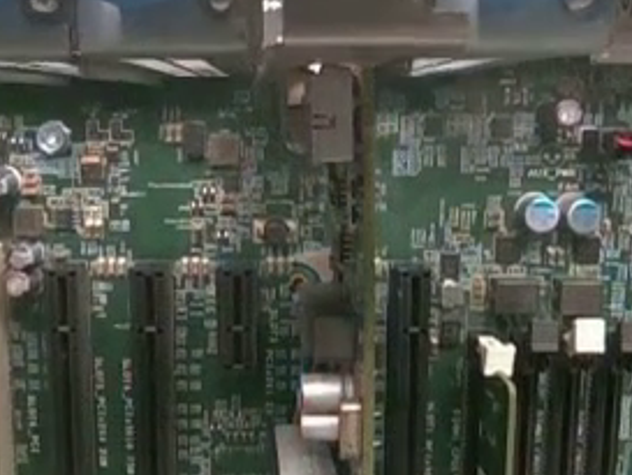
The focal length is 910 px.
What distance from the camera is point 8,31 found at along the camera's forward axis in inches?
4.07

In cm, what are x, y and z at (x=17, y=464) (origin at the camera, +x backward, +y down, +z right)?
(-22.2, 5.7, -7.5)

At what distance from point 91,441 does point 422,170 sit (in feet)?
0.340

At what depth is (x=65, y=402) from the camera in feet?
0.708

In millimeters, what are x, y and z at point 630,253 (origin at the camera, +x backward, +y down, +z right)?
(-223, 4, 75)

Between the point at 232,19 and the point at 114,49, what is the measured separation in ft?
0.047

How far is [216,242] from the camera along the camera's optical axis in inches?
8.57

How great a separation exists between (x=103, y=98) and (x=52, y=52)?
109 millimetres

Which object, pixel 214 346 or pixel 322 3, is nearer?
pixel 322 3

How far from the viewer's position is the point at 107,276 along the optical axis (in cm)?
21.8

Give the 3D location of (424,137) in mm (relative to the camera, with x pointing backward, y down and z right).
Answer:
(-217, -23, 25)

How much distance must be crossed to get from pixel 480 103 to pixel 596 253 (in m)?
0.046

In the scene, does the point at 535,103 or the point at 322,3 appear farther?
the point at 535,103

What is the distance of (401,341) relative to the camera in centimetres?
21.6

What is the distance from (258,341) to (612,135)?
0.094 m

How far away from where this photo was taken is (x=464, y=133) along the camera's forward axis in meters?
0.217

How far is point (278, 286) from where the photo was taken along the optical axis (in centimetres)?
22.0

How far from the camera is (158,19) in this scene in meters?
0.104

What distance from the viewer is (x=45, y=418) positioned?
0.221 meters

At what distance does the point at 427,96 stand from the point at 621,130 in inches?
1.72
